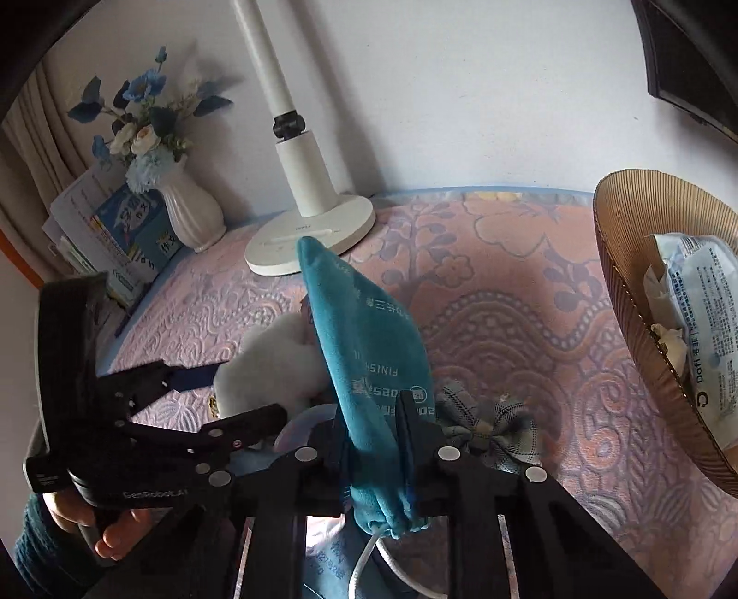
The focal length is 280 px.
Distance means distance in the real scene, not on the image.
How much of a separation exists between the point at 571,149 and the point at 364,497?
1.232ft

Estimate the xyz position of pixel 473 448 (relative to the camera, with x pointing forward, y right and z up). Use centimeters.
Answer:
(12.2, 4.8, -5.8)

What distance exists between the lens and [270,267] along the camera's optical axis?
0.262 metres

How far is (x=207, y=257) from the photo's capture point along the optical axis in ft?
1.225

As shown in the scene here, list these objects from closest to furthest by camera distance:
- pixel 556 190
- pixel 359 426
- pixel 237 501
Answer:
pixel 237 501 → pixel 359 426 → pixel 556 190

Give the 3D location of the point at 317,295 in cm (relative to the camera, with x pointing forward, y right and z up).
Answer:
(10.3, -2.0, 1.2)

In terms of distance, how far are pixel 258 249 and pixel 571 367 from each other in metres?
0.310

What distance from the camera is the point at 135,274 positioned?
427 mm

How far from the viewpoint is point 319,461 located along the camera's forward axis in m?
0.077

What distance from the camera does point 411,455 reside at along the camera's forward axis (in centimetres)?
8.1

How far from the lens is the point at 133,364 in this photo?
0.884ft

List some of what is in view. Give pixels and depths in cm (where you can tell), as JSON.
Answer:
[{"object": "plaid bow", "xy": [487, 427], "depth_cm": 12.2}, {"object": "ribbed brown basket", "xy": [645, 332]}, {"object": "teal drawstring pouch", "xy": [364, 332]}, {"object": "wipes packet", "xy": [705, 322]}]

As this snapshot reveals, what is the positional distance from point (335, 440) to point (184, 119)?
1.578 ft

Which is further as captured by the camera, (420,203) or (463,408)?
(420,203)

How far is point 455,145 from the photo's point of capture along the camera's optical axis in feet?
0.896

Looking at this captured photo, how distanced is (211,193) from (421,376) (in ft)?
1.634

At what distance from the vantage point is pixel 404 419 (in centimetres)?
9.9

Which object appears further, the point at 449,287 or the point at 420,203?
the point at 420,203
